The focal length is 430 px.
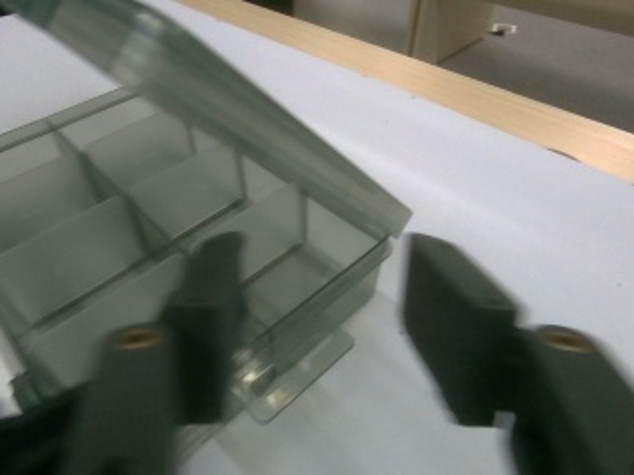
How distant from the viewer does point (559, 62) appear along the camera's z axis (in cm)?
190.6

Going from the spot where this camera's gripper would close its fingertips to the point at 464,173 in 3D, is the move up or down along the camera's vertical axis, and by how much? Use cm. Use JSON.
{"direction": "up", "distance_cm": 4.6}

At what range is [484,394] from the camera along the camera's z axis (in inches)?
3.06

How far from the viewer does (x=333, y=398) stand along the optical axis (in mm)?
169

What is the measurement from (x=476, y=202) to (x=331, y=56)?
0.258 metres

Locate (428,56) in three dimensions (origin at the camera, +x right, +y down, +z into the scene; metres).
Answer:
(0.451, -0.738, 1.785)

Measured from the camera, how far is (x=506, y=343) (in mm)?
75

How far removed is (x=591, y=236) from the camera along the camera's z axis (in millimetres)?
233

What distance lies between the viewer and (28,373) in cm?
12.5

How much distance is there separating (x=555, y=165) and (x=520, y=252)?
85 millimetres

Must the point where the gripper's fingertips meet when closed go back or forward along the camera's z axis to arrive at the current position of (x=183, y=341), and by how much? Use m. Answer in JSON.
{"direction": "back", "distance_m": 0.041}

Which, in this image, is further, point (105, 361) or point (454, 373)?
point (454, 373)

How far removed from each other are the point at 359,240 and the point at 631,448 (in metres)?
0.136

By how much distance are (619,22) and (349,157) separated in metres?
1.416

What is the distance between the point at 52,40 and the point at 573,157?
472mm

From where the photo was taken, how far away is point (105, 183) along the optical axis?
19.9cm

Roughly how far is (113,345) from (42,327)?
0.151 meters

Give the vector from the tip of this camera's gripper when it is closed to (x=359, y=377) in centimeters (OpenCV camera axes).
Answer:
(1.7, 5.0, 6.3)

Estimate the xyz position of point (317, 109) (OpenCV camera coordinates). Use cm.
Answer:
(0.0, -9.4, 31.8)

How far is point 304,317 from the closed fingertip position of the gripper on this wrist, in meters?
0.041

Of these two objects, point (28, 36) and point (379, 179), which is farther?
point (28, 36)

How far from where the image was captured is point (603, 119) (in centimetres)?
159.1

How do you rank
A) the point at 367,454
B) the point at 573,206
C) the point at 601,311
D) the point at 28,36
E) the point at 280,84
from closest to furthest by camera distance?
the point at 367,454
the point at 601,311
the point at 573,206
the point at 280,84
the point at 28,36

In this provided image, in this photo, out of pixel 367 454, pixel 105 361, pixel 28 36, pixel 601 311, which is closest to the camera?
pixel 105 361

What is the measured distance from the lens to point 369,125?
0.305 meters

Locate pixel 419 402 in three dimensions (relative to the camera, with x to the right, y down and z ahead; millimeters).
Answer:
(39, 64, 169)

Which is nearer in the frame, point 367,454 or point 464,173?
point 367,454
